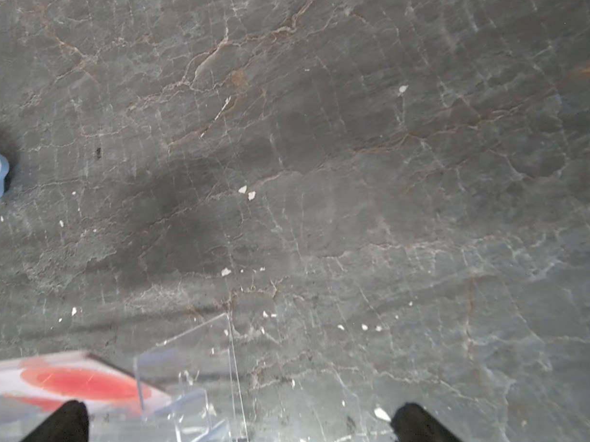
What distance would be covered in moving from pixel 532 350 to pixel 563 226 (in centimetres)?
6.1

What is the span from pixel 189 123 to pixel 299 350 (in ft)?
0.54

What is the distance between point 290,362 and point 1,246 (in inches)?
10.78

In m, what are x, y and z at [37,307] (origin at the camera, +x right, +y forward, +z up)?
(-0.220, 0.242, -0.069)

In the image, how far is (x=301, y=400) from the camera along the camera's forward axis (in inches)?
7.93

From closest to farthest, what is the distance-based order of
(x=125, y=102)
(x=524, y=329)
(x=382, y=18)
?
(x=524, y=329) → (x=382, y=18) → (x=125, y=102)

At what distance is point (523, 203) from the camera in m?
0.19

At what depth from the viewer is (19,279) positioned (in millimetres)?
247

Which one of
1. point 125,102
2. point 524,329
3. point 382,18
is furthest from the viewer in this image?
point 125,102

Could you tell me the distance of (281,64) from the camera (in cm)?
21.9

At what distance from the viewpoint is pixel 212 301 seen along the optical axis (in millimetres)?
216

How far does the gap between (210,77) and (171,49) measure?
0.04 meters

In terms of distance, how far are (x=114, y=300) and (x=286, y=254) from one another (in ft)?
0.46

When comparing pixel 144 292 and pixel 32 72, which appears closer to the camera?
pixel 144 292

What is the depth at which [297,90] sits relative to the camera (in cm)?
21.6

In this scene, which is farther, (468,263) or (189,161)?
(189,161)

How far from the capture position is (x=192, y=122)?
0.23 metres

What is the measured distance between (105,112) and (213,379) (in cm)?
21.1

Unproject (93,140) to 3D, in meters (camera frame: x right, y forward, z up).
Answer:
(-0.165, 0.242, 0.061)

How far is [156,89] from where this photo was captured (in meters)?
0.23

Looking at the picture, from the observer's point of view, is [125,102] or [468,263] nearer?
[468,263]

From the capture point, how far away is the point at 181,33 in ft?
0.77

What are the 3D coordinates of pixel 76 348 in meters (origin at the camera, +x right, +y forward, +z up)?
(-0.177, 0.233, -0.096)
